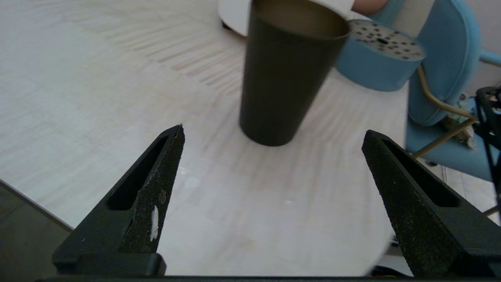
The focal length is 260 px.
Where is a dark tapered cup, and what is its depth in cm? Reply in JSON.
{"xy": [275, 84], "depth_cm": 20.3}
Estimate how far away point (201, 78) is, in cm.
30.6
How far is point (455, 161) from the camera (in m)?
0.878
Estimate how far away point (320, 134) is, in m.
0.275
